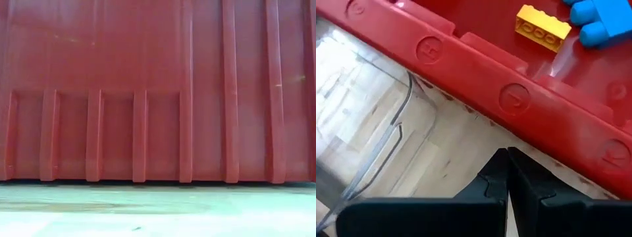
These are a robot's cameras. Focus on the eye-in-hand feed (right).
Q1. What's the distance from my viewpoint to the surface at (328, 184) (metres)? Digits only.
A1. 0.282

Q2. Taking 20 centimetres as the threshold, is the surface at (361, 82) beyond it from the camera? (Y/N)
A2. Y

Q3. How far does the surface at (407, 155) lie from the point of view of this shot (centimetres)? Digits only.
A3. 27.6

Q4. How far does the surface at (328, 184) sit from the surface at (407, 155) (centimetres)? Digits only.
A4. 10.9

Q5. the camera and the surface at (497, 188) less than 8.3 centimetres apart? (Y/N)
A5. Y

